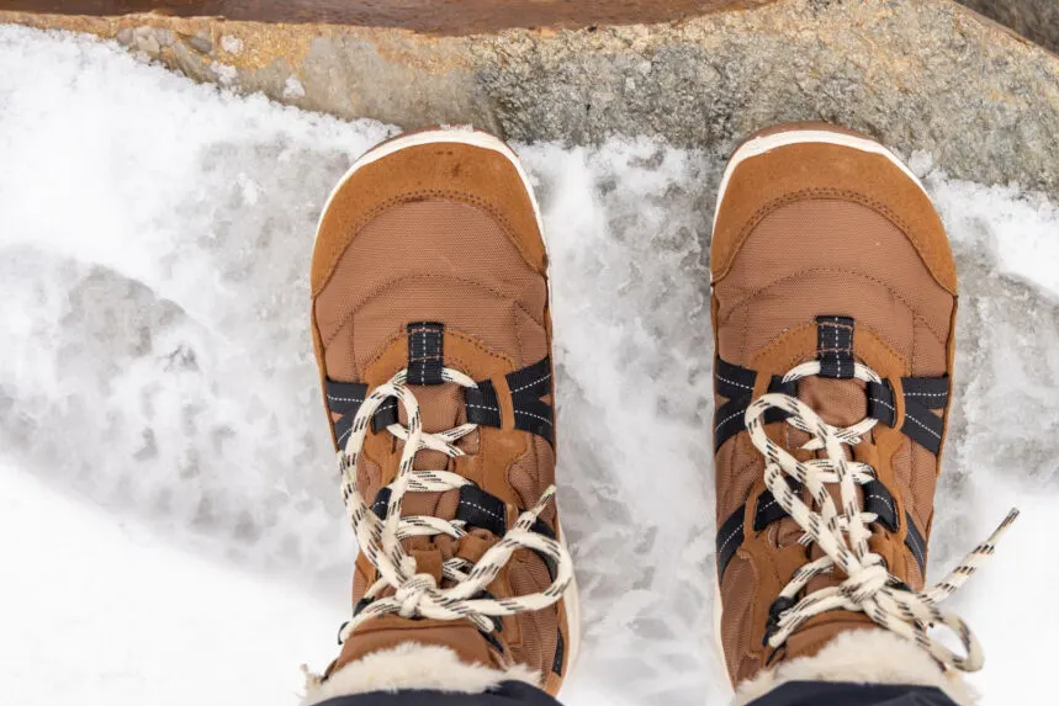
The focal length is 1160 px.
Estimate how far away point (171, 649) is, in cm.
59.6
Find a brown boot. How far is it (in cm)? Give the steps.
Position in the image: (832, 412)
Endpoints: (822, 128), (837, 679)
Size in pixels = sqrt((837 - 822)^2 + (679 - 128)^2) = 551 px
True size: about 24.7 cm
Distance from the camera = focal length * true size / size in pixels = 1160 * 24.7 / 551 = 52.0 cm
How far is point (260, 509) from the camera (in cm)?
57.9
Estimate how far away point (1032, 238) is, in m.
0.531
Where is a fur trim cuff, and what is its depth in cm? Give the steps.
Position in the image: (861, 667)
Endpoints: (737, 686), (959, 674)
Size in pixels = sqrt((959 - 737)^2 + (686 - 674)^2) = 222 px
True size: about 8.1 cm
Distance from the camera = focal length * true size / size in pixels = 1160 * 8.1 / 222 = 42.3 cm
